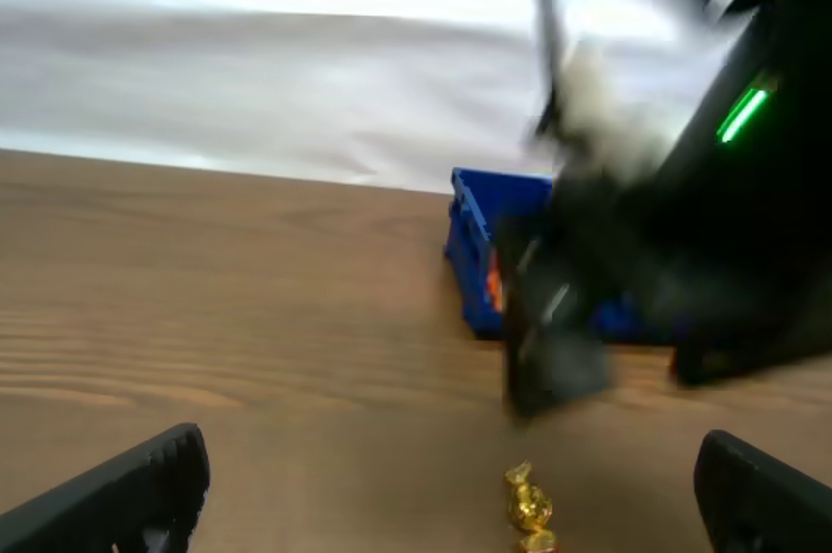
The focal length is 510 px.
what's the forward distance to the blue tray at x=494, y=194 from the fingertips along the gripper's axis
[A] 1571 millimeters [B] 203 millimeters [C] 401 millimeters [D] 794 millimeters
[C] 401 millimeters
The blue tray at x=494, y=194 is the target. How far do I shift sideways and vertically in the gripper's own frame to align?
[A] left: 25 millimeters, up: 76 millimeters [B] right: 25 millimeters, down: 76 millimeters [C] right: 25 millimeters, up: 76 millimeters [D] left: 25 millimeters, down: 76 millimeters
[B] right: 25 millimeters, down: 76 millimeters
